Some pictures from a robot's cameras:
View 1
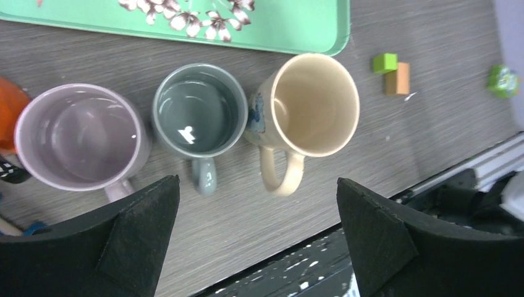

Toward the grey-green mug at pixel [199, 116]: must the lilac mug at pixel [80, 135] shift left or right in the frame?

right

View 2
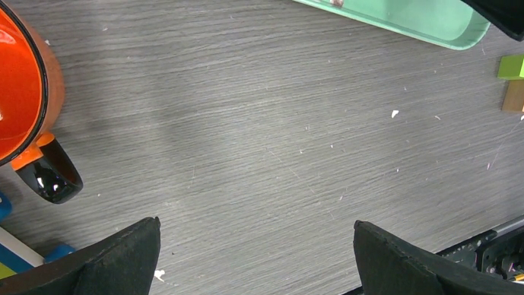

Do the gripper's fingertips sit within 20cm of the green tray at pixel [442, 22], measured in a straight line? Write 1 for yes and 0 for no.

0

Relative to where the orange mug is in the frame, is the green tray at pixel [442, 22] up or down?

up

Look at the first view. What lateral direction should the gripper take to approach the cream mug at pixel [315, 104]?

right

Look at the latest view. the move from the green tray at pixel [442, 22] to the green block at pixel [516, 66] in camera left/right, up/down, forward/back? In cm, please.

right by 10.7cm / down by 3.2cm / forward by 3.8cm

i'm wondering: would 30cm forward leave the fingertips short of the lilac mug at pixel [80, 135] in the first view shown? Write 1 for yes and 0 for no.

0

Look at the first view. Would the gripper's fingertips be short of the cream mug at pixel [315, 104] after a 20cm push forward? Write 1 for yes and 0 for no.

0

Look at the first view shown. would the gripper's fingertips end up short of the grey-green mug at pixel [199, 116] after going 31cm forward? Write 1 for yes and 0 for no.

0

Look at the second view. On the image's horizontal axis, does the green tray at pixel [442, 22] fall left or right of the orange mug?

right

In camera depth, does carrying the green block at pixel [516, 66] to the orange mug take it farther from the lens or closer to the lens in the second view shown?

closer

